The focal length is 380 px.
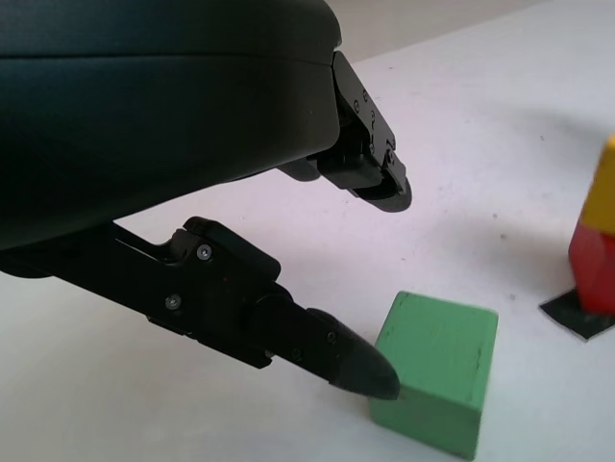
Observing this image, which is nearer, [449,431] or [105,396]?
[449,431]

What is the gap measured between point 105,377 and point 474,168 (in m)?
0.33

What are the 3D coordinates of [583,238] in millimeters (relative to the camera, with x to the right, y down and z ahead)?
(159, 7, 214)

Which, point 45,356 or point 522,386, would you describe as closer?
point 522,386

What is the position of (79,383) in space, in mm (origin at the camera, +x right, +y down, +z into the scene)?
(-153, 105, 251)

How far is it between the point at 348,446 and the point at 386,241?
0.15m

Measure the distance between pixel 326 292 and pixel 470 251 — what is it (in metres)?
0.11

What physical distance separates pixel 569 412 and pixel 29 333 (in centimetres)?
36.5

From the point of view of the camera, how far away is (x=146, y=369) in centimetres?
24.9

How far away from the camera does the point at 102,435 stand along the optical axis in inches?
8.56

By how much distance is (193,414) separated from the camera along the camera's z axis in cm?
21.6

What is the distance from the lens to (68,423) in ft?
0.75

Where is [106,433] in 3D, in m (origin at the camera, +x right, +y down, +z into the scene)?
(-0.118, 0.121, 0.218)

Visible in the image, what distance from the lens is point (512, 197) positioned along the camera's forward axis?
296 millimetres

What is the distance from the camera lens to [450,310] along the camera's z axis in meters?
0.17

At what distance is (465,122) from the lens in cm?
39.8

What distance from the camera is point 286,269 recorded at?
0.29 metres

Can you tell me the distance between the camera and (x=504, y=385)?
189mm

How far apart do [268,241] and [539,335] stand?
20.3cm

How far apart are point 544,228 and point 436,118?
0.20 m
